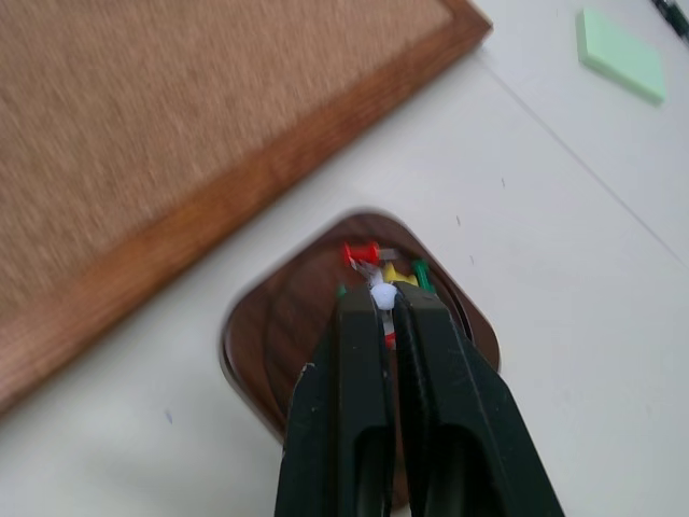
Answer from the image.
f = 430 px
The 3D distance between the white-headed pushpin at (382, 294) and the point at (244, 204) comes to 77 millimeters.
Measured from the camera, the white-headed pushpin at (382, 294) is 88 millimeters away.
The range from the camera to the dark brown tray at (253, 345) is 136 millimeters.
